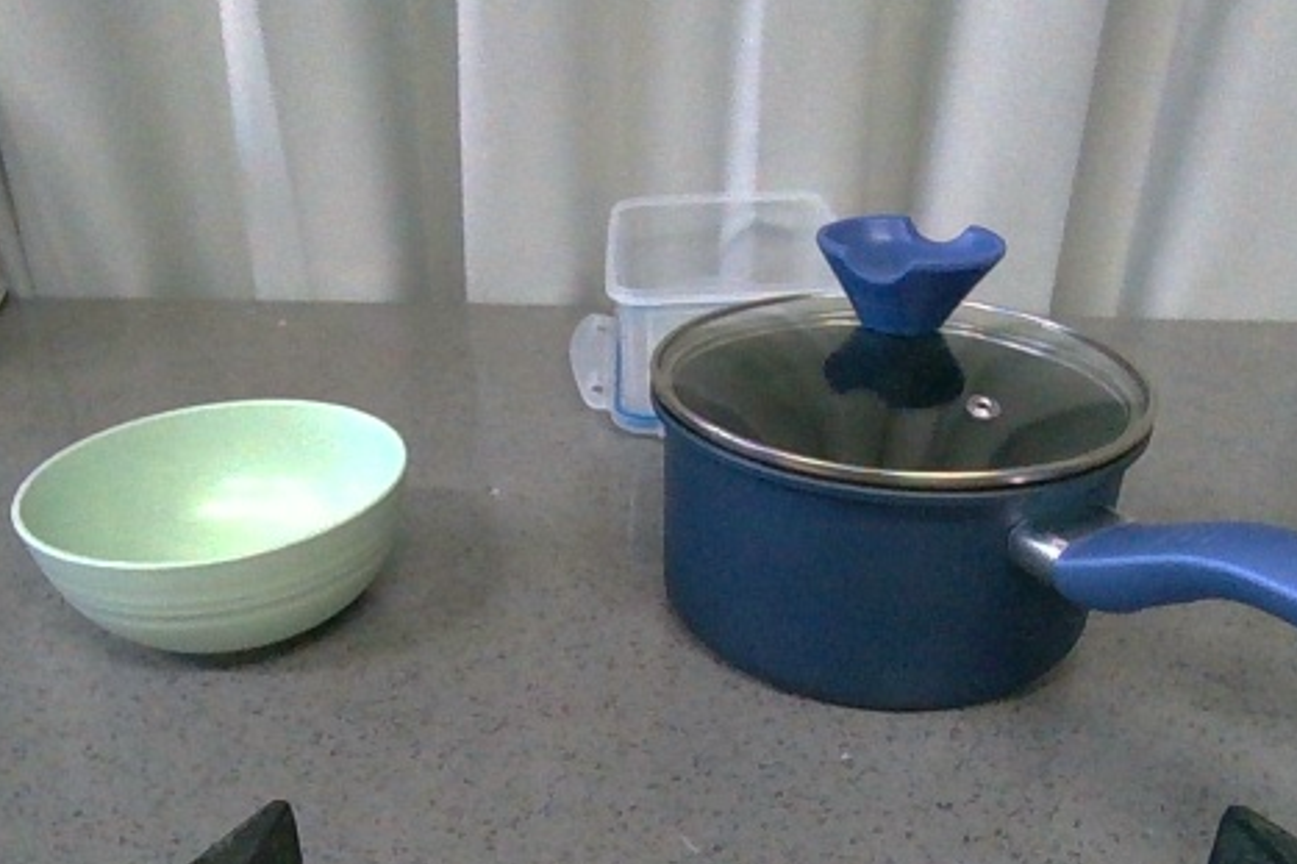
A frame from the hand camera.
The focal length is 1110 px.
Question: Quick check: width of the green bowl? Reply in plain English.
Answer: Maybe 0.123m.

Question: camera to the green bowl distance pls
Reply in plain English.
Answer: Depth: 0.441m.

